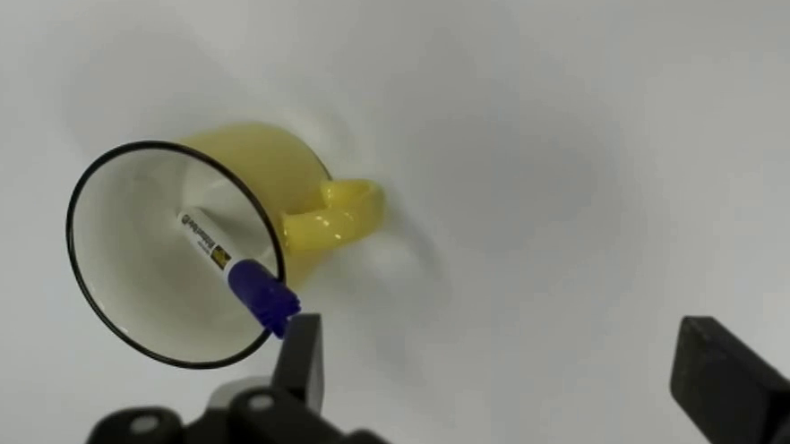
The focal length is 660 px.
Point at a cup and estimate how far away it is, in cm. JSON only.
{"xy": [243, 170], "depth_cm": 25.0}
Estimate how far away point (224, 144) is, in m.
0.268
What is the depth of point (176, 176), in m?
0.316
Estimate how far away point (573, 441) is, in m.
0.344
